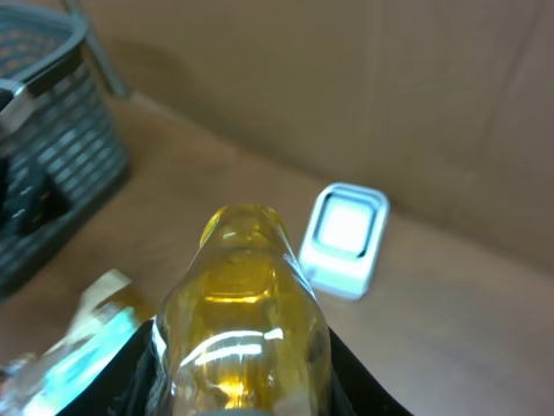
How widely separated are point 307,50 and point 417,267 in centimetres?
32.3

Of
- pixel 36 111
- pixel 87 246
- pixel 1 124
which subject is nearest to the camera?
pixel 1 124

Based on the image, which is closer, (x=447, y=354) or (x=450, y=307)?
(x=447, y=354)

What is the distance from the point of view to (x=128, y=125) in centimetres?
79.8

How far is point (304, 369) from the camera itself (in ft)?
0.27

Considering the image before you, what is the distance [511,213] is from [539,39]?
0.695 feet

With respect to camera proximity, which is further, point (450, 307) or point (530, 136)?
point (450, 307)

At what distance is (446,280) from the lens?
51.4cm

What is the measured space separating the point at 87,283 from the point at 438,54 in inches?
22.12

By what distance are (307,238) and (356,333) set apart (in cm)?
13.3

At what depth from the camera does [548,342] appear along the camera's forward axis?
45.6 cm

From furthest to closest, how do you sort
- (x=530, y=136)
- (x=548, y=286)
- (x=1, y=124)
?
(x=548, y=286) > (x=530, y=136) > (x=1, y=124)

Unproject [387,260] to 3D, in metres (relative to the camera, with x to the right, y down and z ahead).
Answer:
(0.154, 0.074, 0.540)

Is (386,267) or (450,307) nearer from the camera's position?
(450,307)

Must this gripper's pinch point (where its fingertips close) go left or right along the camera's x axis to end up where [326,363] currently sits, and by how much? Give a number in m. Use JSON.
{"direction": "right", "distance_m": 0.018}

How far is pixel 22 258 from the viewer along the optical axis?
0.55 metres

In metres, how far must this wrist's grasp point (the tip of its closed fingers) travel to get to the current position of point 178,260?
0.50

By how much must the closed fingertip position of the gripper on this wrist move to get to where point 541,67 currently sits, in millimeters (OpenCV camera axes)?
(234, -154, 241)

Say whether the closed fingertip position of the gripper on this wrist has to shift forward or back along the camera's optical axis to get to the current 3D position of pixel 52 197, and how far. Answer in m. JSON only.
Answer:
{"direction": "forward", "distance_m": 0.251}

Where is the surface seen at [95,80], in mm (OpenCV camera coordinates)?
(-271, -191, 535)

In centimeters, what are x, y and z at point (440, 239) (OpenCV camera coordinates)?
(23.0, 4.5, 55.0)

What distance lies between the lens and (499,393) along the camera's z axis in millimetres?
429

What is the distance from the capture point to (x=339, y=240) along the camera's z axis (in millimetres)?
484

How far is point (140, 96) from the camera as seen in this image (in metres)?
0.84

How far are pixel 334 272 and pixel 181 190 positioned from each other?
0.33 meters

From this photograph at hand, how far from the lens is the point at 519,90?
14.11 inches

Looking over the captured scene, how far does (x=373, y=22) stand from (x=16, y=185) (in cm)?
37.8
